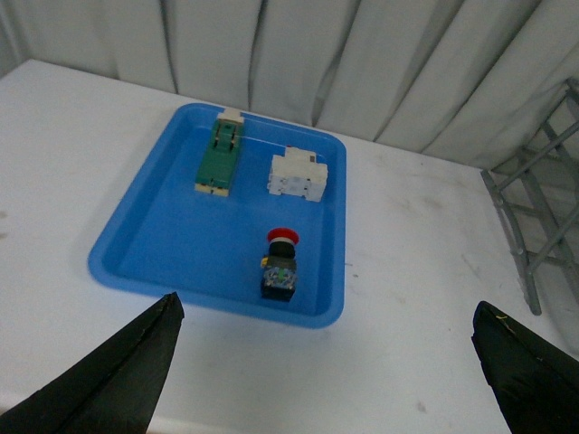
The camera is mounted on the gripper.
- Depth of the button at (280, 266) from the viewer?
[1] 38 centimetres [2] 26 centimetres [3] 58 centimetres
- 1
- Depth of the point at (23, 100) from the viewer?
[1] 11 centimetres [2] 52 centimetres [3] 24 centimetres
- 2
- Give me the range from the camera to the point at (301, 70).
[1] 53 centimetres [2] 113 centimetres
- 1
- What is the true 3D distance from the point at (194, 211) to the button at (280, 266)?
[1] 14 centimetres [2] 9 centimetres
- 1
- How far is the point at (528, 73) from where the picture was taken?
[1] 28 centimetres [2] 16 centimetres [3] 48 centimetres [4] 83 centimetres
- 3
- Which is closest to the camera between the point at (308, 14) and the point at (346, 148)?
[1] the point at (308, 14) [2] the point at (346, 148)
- 1
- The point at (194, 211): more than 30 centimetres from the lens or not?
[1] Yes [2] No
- 1
